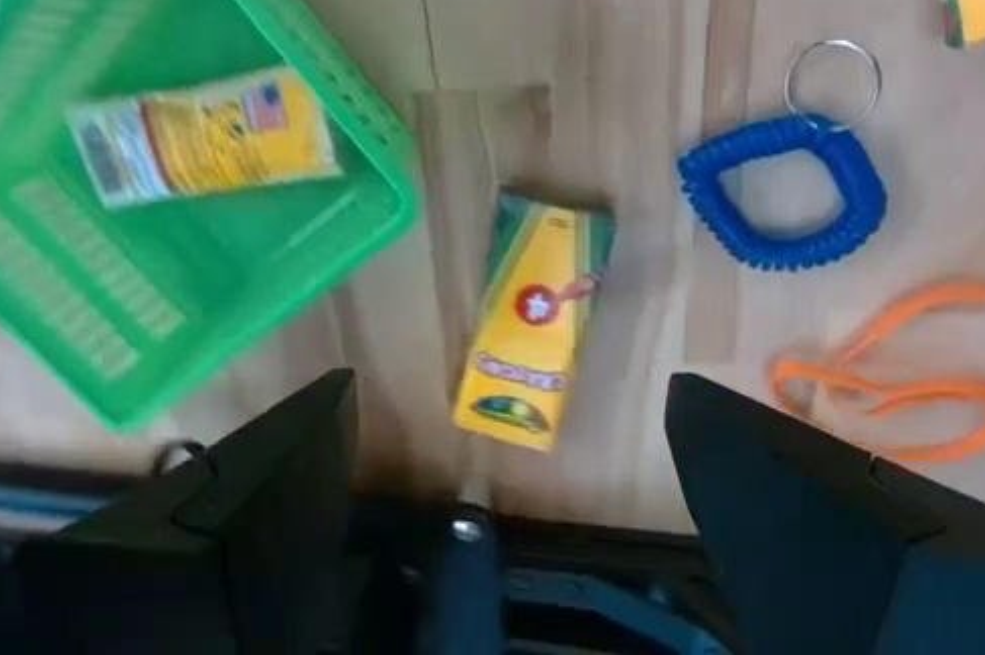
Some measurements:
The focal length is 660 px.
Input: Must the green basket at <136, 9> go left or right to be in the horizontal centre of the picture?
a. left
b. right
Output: b.
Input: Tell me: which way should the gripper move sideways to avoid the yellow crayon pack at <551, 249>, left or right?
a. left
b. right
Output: a.
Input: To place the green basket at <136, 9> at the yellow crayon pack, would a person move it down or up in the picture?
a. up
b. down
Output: b.
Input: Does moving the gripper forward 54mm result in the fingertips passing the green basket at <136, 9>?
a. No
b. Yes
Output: a.
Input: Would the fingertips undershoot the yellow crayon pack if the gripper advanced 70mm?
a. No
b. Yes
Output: b.
